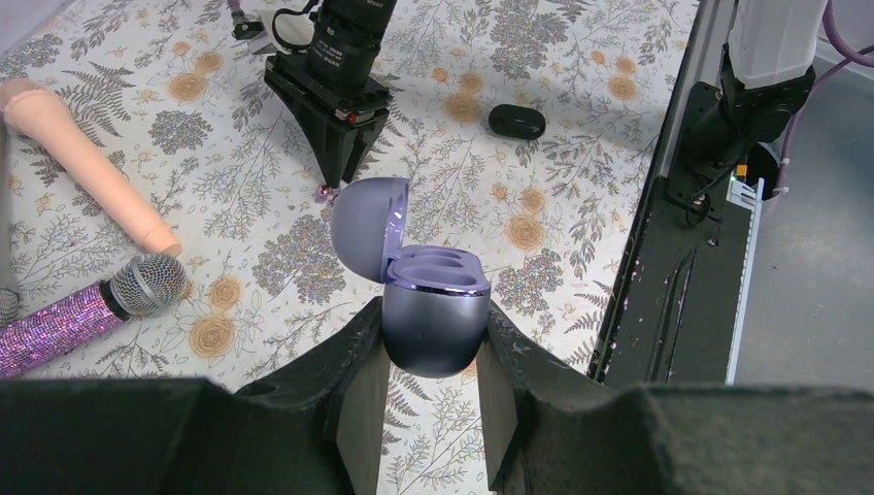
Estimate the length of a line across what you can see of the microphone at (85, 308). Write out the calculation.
Physical size ≈ 4.1 cm
Edges: (77, 290), (98, 335)
Size in the image = √((98 − 77)² + (335 − 290)²) = 50 px
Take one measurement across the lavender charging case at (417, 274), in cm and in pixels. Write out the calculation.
Physical size ≈ 5.3 cm
Edges: (368, 178), (464, 367)
Size in the image = √((464 − 368)² + (367 − 178)²) = 212 px
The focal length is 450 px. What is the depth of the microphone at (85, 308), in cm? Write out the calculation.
Distance from the camera = focal length × physical size ÷ size in the image = 450 × 4.1 ÷ 50 = 36.9 cm
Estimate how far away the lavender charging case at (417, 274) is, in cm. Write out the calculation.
Distance from the camera = focal length × physical size ÷ size in the image = 450 × 5.3 ÷ 212 = 11.2 cm
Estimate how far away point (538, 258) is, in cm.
47.3
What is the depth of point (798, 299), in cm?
49.0
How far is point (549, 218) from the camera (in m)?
0.492
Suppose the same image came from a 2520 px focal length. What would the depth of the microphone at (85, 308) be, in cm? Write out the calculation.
Distance from the camera = focal length × physical size ÷ size in the image = 2520 × 4.1 ÷ 50 = 206.6 cm
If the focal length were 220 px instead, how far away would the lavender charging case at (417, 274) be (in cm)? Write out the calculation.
Distance from the camera = focal length × physical size ÷ size in the image = 220 × 5.3 ÷ 212 = 5.5 cm
